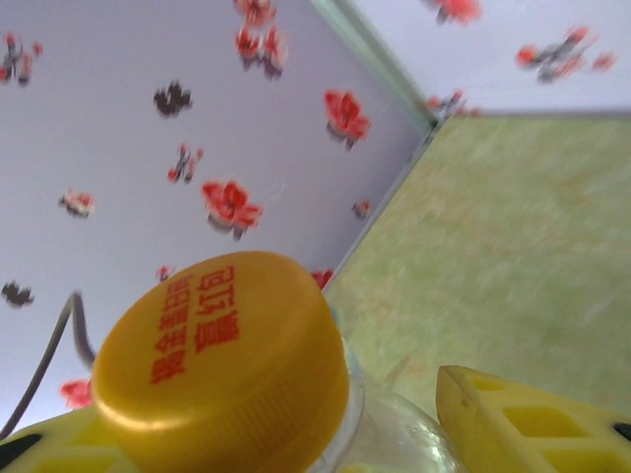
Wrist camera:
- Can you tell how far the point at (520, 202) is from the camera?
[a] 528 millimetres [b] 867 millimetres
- [a] 528 millimetres
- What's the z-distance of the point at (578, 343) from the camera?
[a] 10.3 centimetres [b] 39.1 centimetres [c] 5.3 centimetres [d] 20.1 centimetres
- [b] 39.1 centimetres
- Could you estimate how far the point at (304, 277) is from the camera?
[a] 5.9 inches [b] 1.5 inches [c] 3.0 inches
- [c] 3.0 inches
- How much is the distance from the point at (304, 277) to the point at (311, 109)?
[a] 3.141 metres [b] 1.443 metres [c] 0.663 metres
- [c] 0.663 metres
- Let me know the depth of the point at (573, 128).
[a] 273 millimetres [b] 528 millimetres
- [b] 528 millimetres
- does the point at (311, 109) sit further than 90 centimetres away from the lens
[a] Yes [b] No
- [b] No
